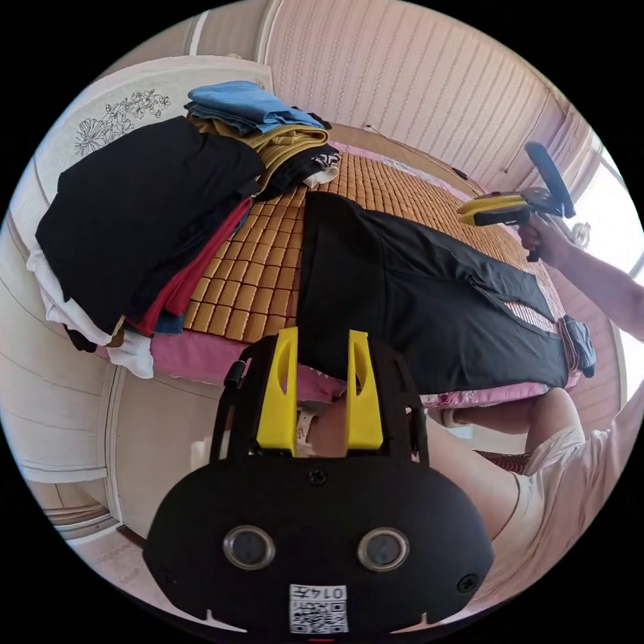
Going by depth from the camera, is the spot at (217, 194) the nearer one relative to the spot at (278, 452)? Yes or no? no
Report the point-to-point distance between the spot at (351, 223) and the spot at (457, 312). 0.246 m
Depth of the spot at (464, 194) from the viewer? 0.739 m
distance from camera to the spot at (457, 312)? 0.285 m
Roughly how much farther back than the spot at (200, 259) is the spot at (351, 223)? 0.103 m
Let me check the distance from the spot at (464, 194) to the spot at (217, 194). 1.262 m
Determine the distance from the spot at (227, 253) to the spot at (200, 259). 0.067 m
Estimate the camera's range to the spot at (227, 253). 0.263 m
